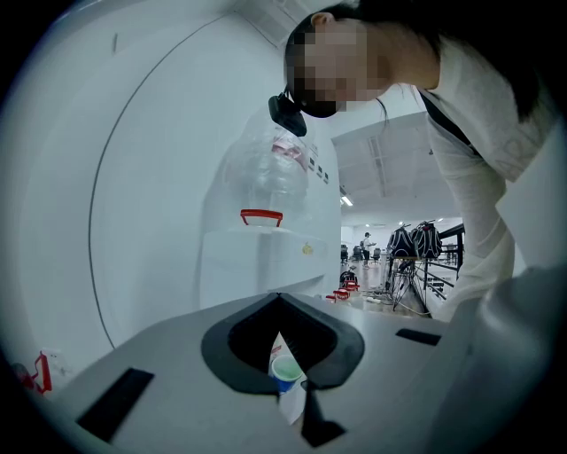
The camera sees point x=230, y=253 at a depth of 280 millimeters.
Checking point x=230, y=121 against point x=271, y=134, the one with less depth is point x=271, y=134.
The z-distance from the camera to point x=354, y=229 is 5635 millimeters.
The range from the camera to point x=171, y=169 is 308 millimeters.
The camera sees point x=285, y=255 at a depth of 265 millimeters.
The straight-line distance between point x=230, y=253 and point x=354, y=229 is 6353 millimeters.
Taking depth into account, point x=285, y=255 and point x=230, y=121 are 572 millimeters apart.
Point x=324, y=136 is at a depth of 1240 millimeters.
